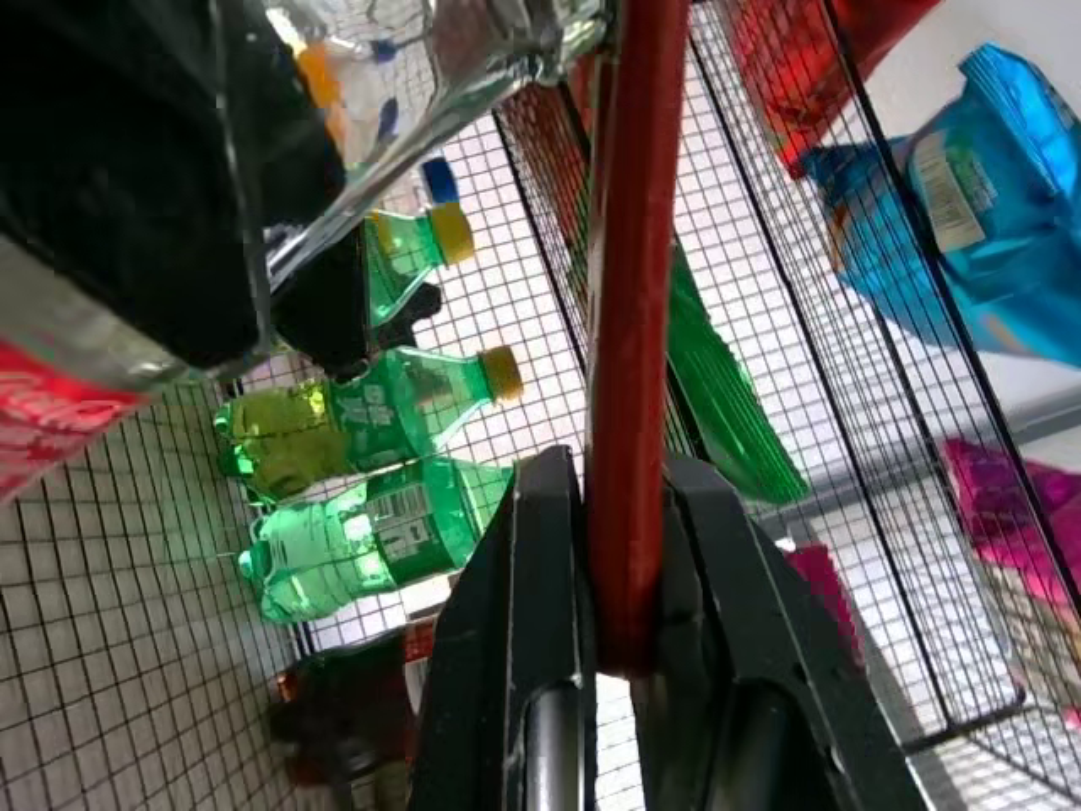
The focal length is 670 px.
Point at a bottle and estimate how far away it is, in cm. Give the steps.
Position in the image: (411, 524)
Edge pixels: (362, 481), (398, 587)
Span in pixels = √((398 − 362)² + (587 − 481)²) = 112 px
True span ≈ 5.6 cm
Distance from the camera = focal length × true span ÷ span in pixels = 670 × 5.6 ÷ 112 = 33.5 cm
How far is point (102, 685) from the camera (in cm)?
20.9
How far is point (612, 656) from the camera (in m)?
0.068
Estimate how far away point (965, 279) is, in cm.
26.6
